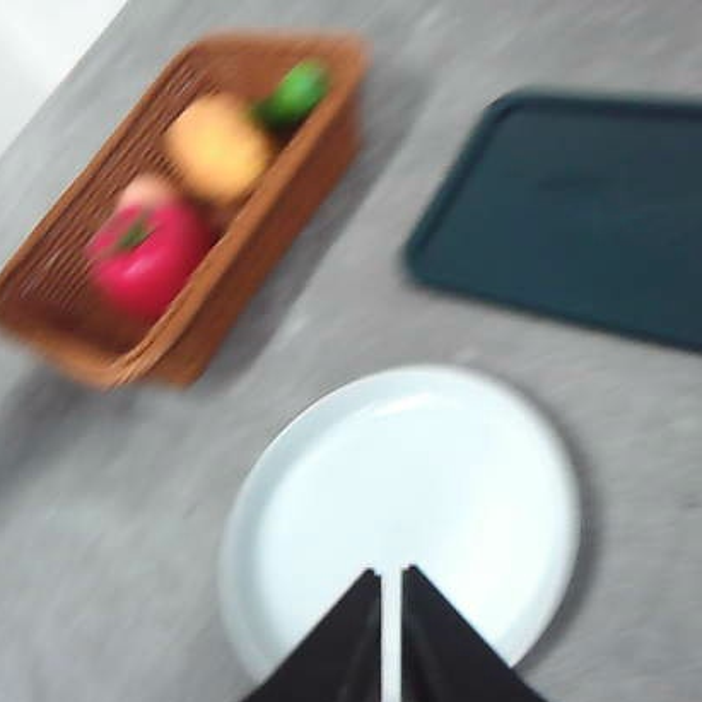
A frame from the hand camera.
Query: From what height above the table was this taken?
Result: It's 34.4 cm up.
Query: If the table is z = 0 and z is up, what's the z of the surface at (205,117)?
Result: Its height is 7.1 cm.
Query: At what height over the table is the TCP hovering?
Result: The drop is 23.2 cm.
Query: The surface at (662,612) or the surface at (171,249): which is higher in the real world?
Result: It's the surface at (171,249).
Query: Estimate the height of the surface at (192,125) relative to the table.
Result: Its height is 7.2 cm.
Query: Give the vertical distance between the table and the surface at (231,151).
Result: It's 5.8 cm up.
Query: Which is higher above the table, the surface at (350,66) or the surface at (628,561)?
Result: It's the surface at (350,66).
